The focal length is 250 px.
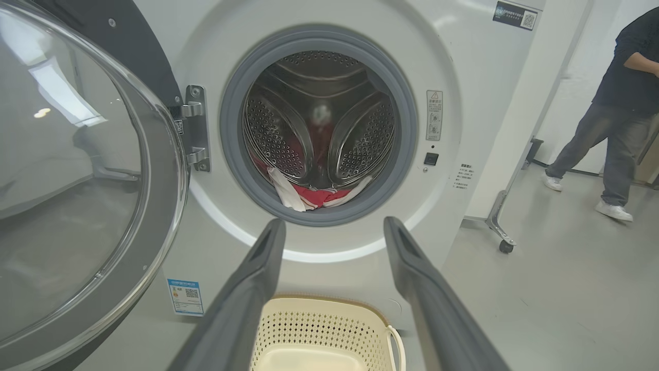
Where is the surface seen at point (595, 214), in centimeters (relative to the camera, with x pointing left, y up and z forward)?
(-178.3, -21.9, 160.5)

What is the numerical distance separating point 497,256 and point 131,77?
4.039 ft

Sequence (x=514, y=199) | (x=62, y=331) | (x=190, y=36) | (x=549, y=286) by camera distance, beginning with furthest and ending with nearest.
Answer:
(x=514, y=199), (x=549, y=286), (x=190, y=36), (x=62, y=331)

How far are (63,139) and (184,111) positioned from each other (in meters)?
0.157

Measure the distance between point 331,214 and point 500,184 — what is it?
0.957 meters

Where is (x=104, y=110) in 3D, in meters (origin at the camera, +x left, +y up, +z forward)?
(0.212, 0.067, 0.228)

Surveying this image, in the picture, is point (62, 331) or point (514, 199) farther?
point (514, 199)

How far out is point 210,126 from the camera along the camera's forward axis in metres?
0.394

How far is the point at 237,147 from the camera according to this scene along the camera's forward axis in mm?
408

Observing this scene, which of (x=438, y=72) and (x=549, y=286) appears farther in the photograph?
(x=549, y=286)

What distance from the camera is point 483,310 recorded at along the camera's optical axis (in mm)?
732

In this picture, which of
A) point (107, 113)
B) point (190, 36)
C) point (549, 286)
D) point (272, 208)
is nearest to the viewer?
point (107, 113)

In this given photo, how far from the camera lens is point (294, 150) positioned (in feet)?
2.425

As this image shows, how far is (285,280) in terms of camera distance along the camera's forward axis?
1.628ft

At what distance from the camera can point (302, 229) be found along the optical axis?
476 mm

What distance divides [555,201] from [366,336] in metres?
1.946

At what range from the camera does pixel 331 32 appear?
34.2 cm

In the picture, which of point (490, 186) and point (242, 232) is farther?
point (490, 186)

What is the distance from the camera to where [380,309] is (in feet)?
1.779

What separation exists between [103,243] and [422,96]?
45.2 centimetres

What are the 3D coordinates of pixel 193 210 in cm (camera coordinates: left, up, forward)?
(23.2, -5.0, 43.0)

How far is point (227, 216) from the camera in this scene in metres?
0.456

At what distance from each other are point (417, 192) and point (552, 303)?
2.550ft
